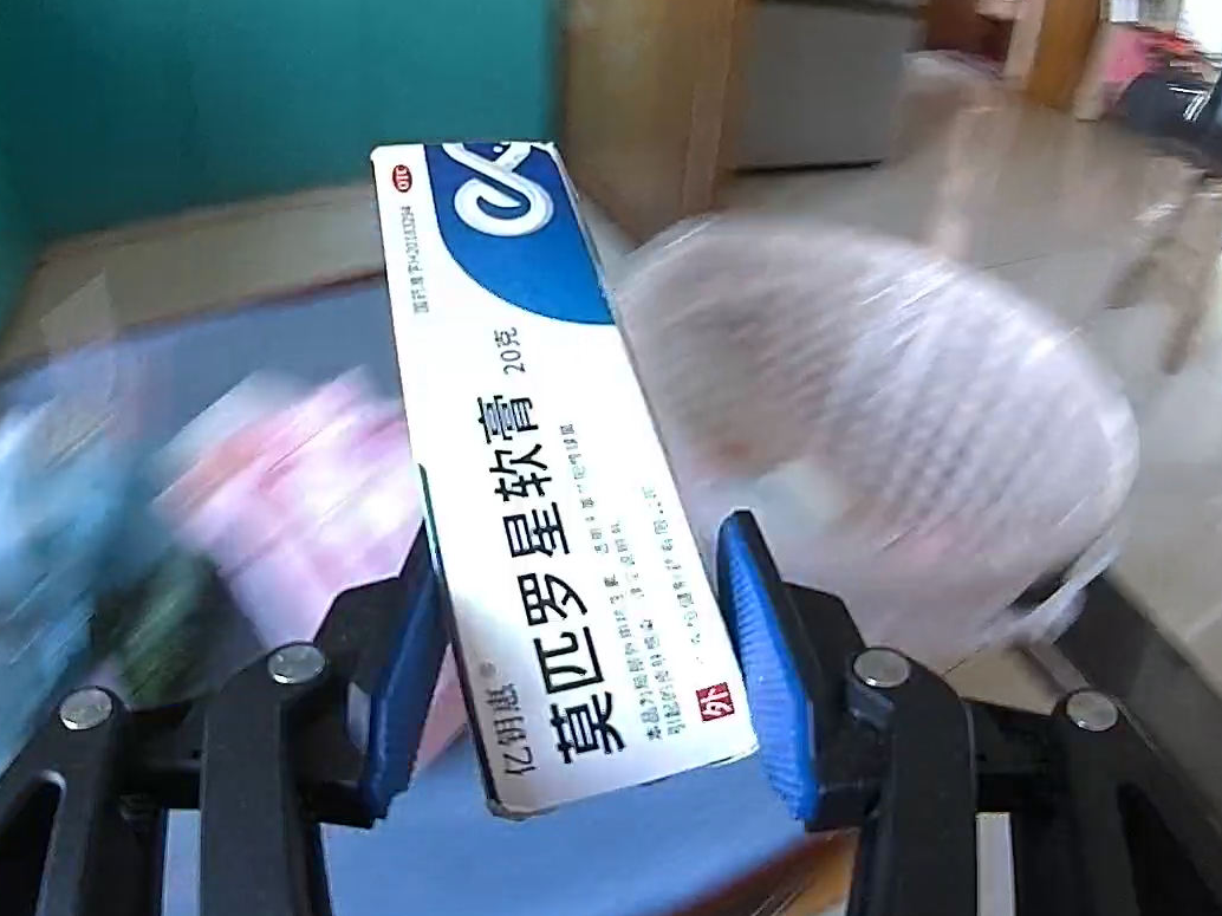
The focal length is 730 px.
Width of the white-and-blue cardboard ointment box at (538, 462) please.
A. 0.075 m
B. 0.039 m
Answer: B. 0.039 m
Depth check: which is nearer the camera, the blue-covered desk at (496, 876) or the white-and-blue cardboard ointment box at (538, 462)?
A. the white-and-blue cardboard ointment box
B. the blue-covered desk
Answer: A. the white-and-blue cardboard ointment box
